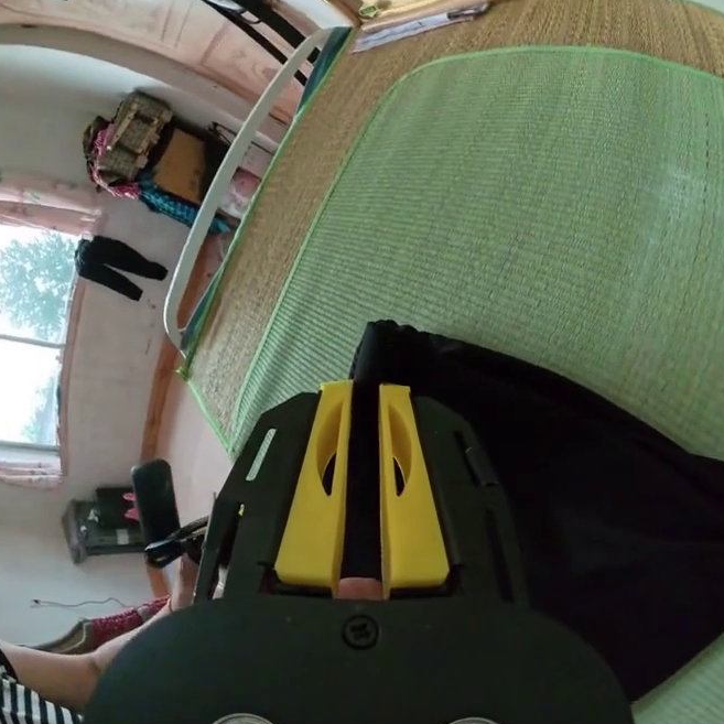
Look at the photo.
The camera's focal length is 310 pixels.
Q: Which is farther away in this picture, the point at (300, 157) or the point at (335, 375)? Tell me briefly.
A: The point at (300, 157).
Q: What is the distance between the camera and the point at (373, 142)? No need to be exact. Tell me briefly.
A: 40 cm from the camera.
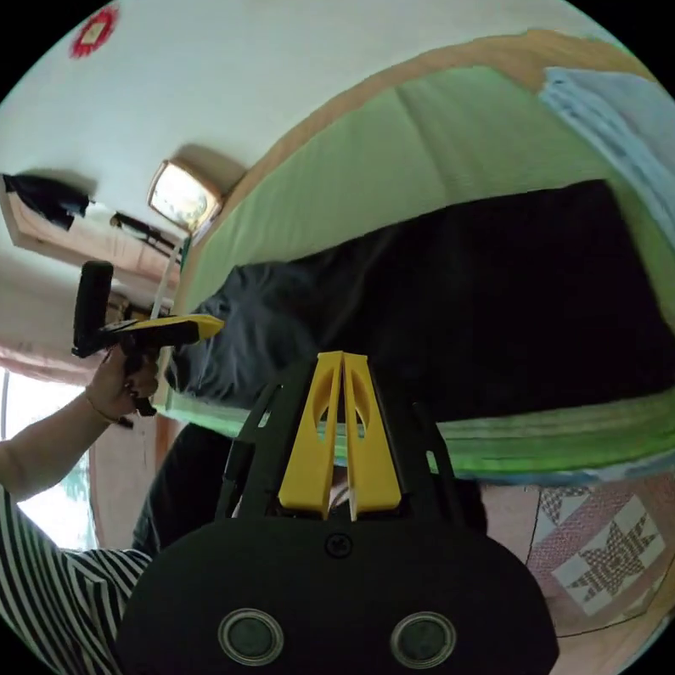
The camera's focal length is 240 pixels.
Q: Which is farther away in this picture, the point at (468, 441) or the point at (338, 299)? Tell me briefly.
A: The point at (338, 299).
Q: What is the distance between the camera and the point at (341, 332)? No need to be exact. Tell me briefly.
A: 28 cm from the camera.
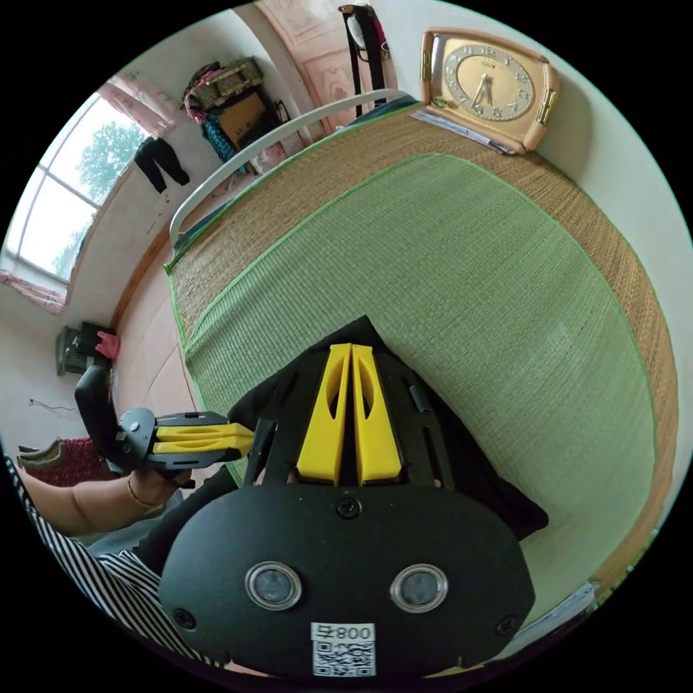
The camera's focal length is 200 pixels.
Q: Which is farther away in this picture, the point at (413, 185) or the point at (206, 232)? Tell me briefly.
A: The point at (206, 232).
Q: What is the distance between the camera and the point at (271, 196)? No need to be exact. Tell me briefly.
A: 32 cm from the camera.
